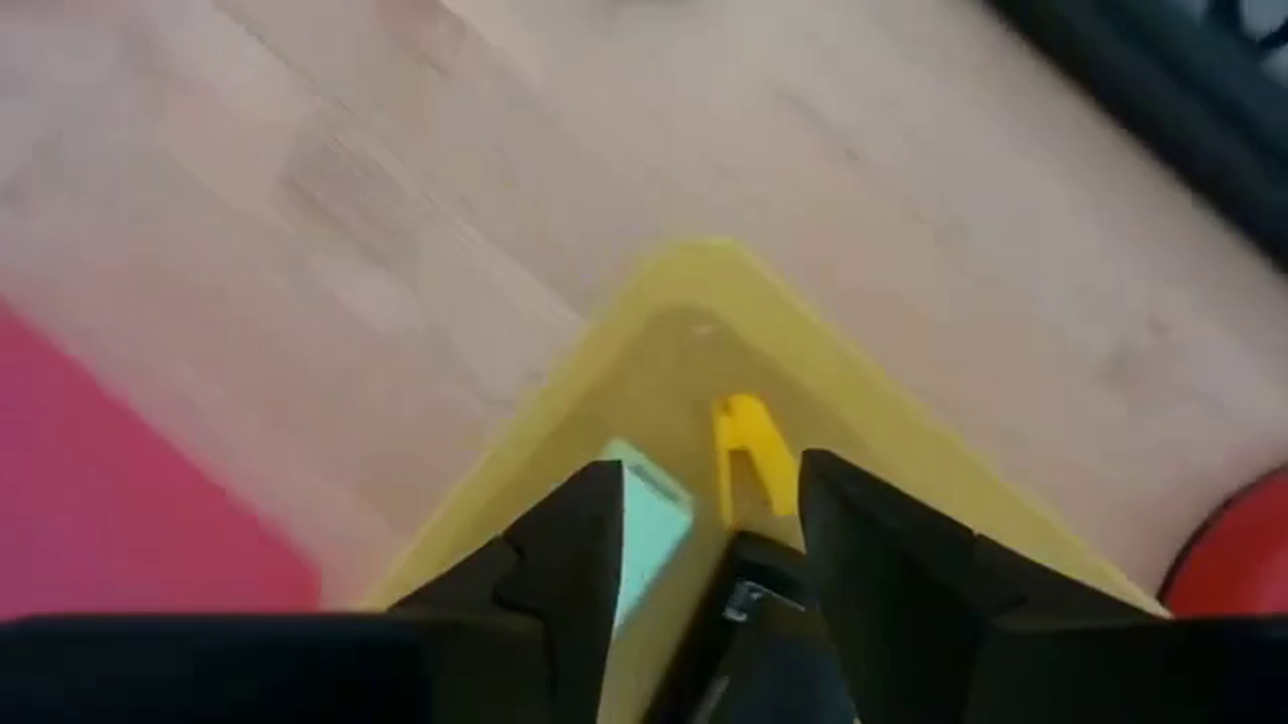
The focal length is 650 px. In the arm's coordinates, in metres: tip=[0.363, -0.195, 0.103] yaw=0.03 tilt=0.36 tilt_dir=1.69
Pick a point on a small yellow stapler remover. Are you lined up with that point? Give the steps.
Small yellow stapler remover: at (751, 447)
Going straight down, the gripper lands at: (693, 426)
Error right in the image ≈ 0.018 m
Error up in the image ≈ -0.006 m
Image right, in the arm's axes = (cos(yaw), sin(yaw)) = (cos(0.03), sin(0.03)) = (1.000, 0.030)
Image up, in the arm's axes = (-sin(yaw), cos(yaw)) = (-0.030, 1.000)
Move = error right × image right + error up × image up = 0.018 × (1.000, 0.030) + (-0.006) × (-0.030, 1.000) = (0.018, -0.005) m
New position = tip + move = (0.363, -0.195) + (0.018, -0.005) = (0.381, -0.200) m
Length of the move = √(0.018² + (-0.005)²) = 0.019 m
Lined up (within 0.02 m)? 0.019 < 0.02, so yes
